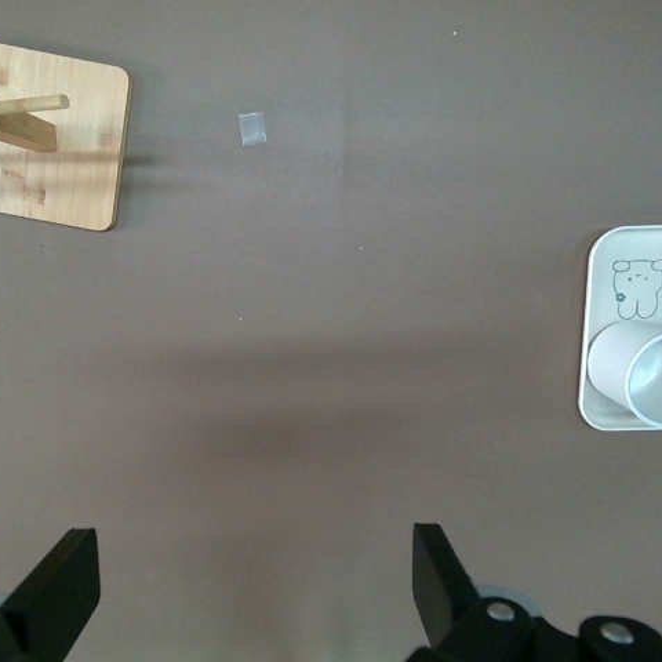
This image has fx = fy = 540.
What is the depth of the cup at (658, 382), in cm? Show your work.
Physical size ≈ 9.9 cm
Endpoints: (657, 324), (659, 427)
Apparent size = √((659 - 657)² + (427 - 324)²) = 103 px
Distance from the camera = focal length · physical size / apparent size = 540 · 9.9 / 103 = 51.9 cm
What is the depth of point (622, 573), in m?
0.62
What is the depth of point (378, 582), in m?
0.63
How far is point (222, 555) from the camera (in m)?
0.62
